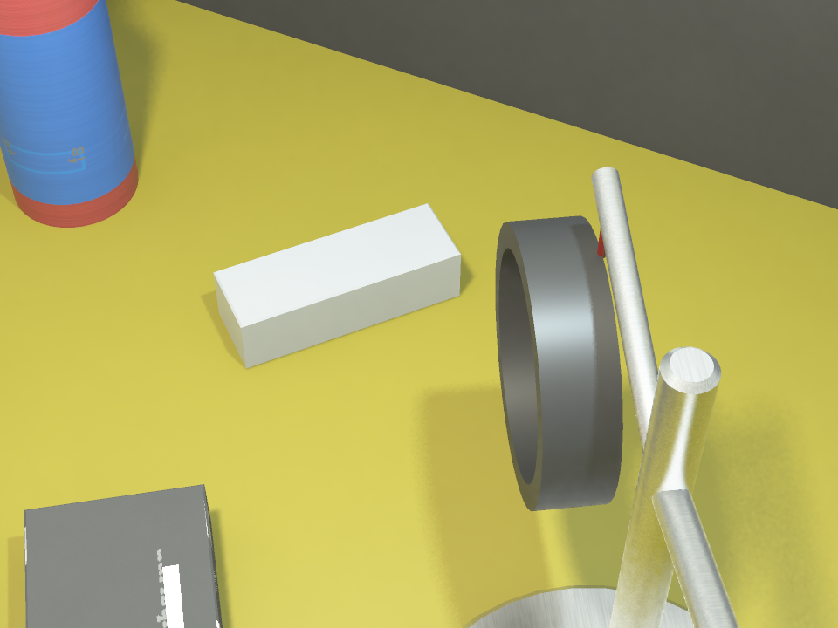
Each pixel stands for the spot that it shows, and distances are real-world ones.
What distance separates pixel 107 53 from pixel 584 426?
1.019ft

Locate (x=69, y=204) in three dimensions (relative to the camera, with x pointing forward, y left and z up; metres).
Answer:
(0.701, 0.158, 0.049)

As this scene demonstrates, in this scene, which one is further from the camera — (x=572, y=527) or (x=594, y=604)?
(x=572, y=527)

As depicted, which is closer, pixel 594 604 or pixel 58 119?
pixel 594 604

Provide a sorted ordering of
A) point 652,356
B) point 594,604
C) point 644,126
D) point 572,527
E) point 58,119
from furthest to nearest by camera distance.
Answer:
point 644,126
point 58,119
point 572,527
point 594,604
point 652,356

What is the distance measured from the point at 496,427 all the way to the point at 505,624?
0.100 m

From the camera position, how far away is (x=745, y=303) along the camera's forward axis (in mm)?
684

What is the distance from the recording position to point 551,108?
0.757 m

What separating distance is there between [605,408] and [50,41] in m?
0.304

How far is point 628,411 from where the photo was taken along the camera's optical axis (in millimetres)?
645

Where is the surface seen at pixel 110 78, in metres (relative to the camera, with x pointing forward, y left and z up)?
(0.671, 0.133, 0.102)

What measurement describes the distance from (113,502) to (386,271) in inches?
6.05

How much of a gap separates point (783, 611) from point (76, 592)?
10.29 inches

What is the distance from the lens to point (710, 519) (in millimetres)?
611

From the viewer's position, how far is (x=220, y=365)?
25.99 inches

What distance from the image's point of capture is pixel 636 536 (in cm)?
41.1

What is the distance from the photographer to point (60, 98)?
65.5 cm

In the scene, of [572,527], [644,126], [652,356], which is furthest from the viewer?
[644,126]

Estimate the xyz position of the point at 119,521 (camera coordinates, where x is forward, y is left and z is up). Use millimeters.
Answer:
(576, 111, -77)

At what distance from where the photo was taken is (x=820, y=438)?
0.636 meters

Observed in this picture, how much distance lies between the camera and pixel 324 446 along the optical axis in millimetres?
633

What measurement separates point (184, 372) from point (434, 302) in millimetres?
112
